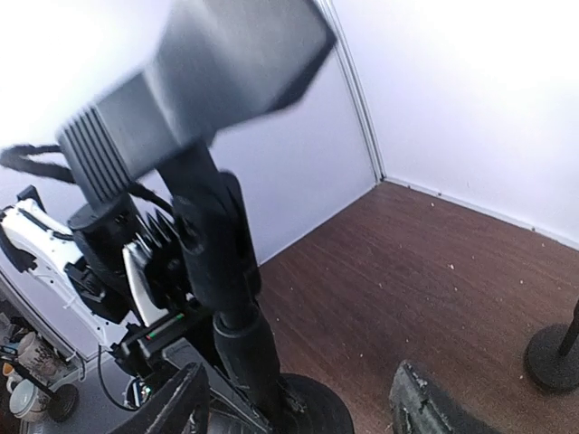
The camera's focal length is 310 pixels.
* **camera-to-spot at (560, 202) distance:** 43.3 cm
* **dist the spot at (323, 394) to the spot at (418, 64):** 64.5 cm
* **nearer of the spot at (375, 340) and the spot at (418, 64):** the spot at (375, 340)
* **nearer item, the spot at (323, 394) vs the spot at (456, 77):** the spot at (323, 394)
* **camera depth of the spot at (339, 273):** 62.3 cm
